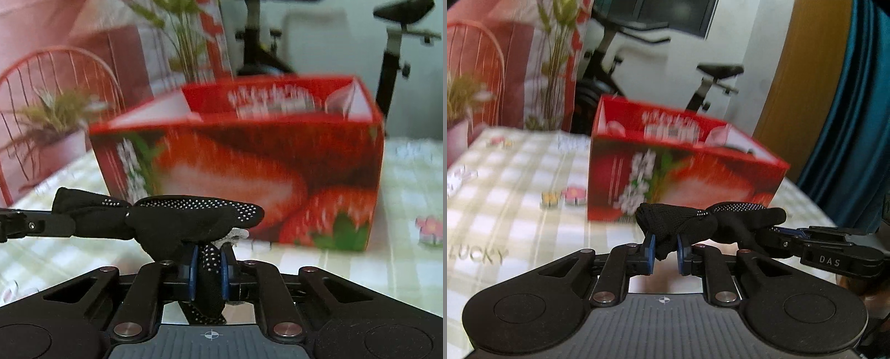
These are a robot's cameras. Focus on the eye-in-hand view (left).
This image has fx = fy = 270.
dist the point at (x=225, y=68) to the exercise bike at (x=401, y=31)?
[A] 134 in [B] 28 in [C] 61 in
B
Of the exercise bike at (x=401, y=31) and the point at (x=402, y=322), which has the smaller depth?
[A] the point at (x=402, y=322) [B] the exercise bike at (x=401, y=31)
A
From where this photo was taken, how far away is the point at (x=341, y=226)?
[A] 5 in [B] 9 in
B
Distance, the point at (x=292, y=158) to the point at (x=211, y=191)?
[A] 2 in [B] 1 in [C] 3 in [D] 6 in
C
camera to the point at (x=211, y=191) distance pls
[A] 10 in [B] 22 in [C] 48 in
A
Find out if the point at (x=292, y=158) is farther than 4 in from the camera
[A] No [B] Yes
B
